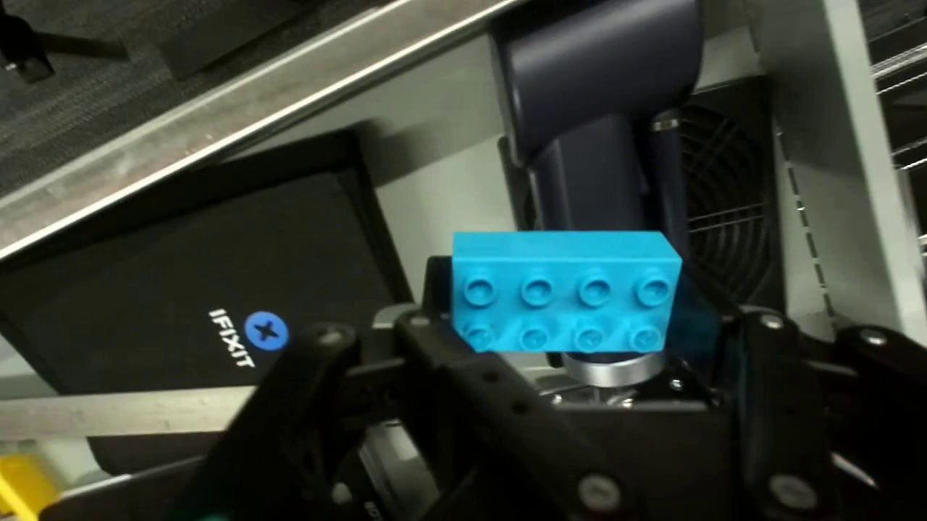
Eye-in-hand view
Operator: Jaw opening for the block at 561,291? Roughly is fine.
Robot: About 4cm.
Operator: What's the depth to the block at 561,291? Roughly is fine.
Robot: About 15cm.
Operator: Check the length of the block at 561,291. Roughly is fine.
Robot: About 6cm.
